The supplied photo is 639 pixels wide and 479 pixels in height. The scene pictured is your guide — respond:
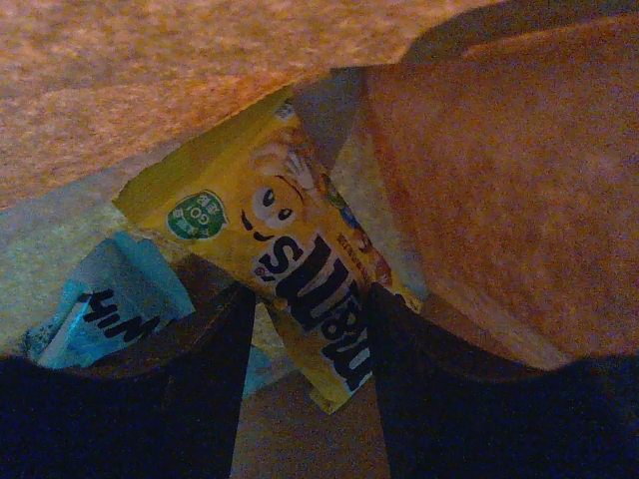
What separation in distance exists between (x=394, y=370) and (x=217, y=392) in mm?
42

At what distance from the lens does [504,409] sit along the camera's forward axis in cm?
4.6

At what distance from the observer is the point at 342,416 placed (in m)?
0.161

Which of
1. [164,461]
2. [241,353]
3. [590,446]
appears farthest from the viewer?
[241,353]

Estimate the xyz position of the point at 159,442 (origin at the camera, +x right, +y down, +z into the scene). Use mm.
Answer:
(-25, 32, 62)

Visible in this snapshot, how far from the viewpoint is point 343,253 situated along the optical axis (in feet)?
0.431

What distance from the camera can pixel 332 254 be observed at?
0.128 m

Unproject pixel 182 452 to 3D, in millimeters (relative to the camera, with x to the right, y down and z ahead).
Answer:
(-24, 38, 71)

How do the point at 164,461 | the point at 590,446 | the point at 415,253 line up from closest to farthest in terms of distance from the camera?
the point at 590,446 < the point at 164,461 < the point at 415,253

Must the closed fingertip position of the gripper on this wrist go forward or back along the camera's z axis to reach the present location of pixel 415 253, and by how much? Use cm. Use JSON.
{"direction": "forward", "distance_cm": 4.6}

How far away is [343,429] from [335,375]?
33 millimetres

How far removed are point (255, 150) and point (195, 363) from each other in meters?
0.062

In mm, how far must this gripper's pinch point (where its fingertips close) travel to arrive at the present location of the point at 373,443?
66

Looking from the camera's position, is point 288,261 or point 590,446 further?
point 288,261

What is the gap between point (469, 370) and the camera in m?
0.069

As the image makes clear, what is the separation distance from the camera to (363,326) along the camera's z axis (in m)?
0.140

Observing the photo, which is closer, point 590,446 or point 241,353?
point 590,446

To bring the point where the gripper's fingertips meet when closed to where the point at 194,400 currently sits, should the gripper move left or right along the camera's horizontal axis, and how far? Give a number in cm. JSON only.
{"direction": "left", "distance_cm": 2.1}

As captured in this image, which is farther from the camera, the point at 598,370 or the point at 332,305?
the point at 332,305

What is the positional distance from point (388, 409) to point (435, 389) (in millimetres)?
41

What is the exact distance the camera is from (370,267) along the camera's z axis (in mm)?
141

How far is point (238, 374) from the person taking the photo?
11.8 cm

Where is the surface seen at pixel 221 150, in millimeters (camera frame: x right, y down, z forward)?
(-25, -26, 109)

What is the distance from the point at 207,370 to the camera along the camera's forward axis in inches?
3.31

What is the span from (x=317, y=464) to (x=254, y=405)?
0.036 meters

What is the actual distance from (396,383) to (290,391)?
0.296ft

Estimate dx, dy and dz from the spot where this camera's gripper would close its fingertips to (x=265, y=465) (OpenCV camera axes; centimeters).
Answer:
(-1.7, 6.9, 0.4)
